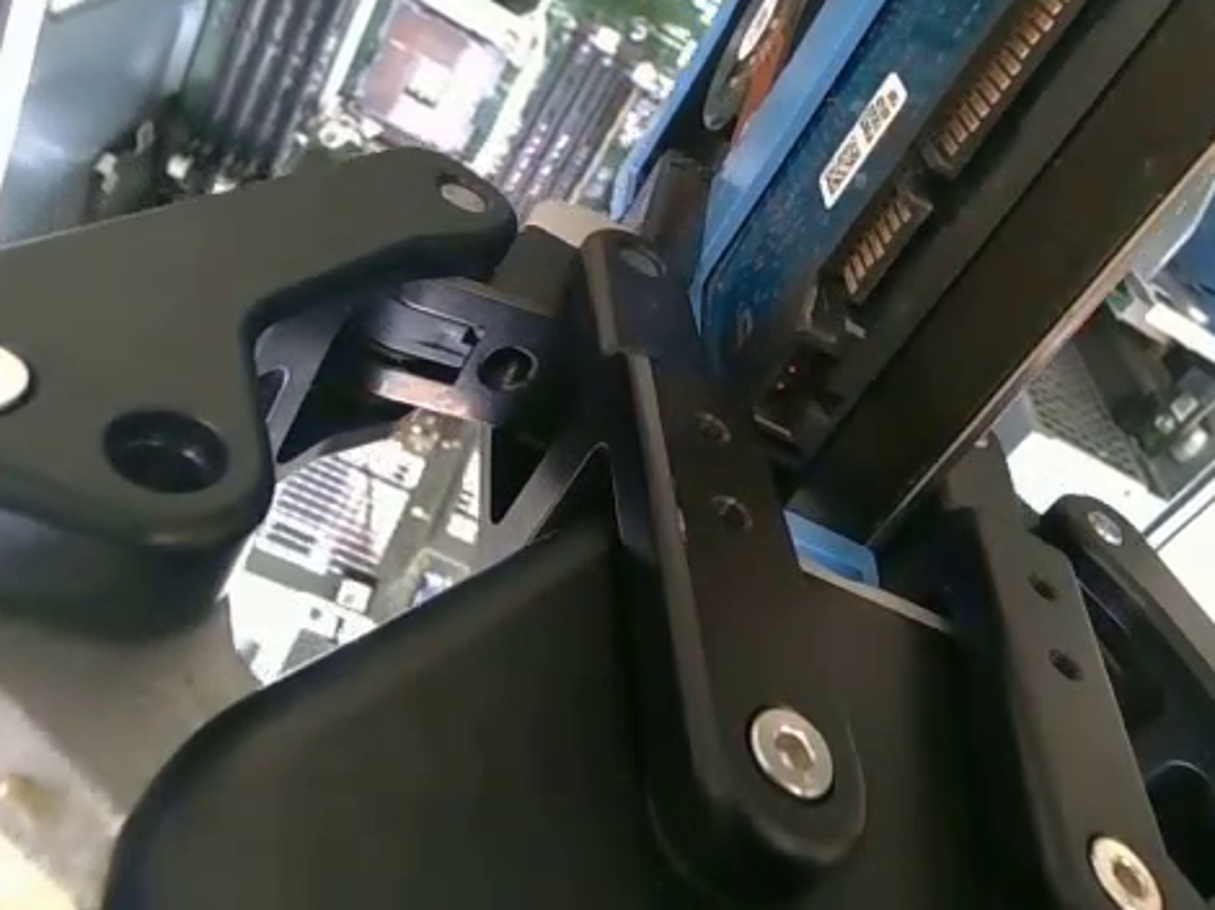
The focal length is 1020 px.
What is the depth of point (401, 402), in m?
0.103
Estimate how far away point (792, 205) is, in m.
0.115
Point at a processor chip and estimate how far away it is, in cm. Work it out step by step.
Location: (430, 76)
Opposite edges: (376, 54), (480, 106)
Apparent size = sqrt((480 - 376)^2 + (106 - 54)^2) = 116 px
True size: about 4.8 cm
Depth = focal length * true size / apparent size = 1020 * 4.8 / 116 = 42.2 cm
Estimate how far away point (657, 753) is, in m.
0.065
